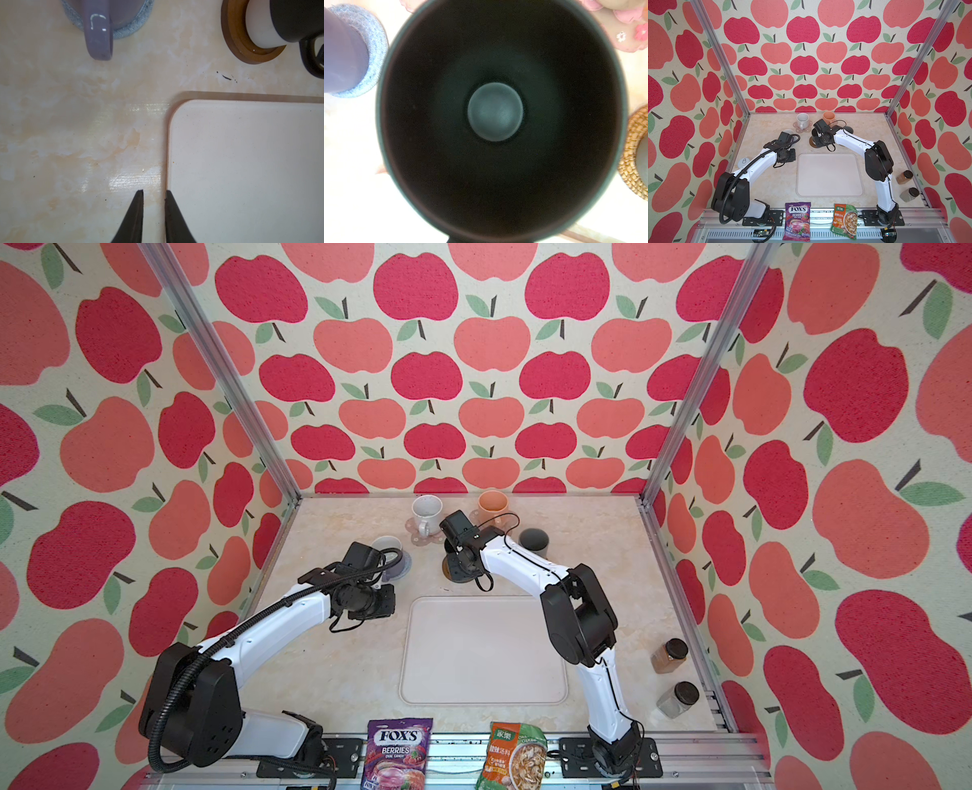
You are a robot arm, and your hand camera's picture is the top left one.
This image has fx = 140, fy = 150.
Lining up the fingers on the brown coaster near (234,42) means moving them 0.105 m to the right and 0.092 m up.
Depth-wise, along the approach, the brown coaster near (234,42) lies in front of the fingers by 0.135 m.
